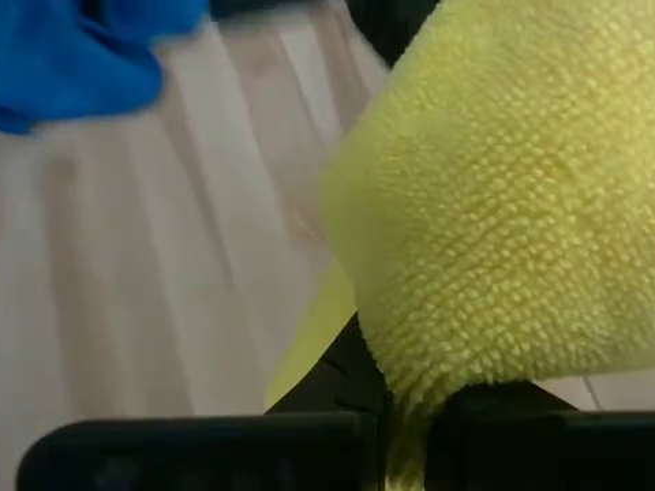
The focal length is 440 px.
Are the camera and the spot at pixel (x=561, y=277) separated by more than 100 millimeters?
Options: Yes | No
No
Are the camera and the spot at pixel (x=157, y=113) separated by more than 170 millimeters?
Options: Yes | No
Yes
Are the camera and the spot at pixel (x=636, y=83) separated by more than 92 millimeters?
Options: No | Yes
No
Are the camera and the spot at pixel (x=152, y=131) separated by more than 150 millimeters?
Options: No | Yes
Yes
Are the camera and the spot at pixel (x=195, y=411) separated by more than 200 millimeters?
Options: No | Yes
Yes
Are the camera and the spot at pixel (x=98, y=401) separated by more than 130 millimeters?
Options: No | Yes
Yes
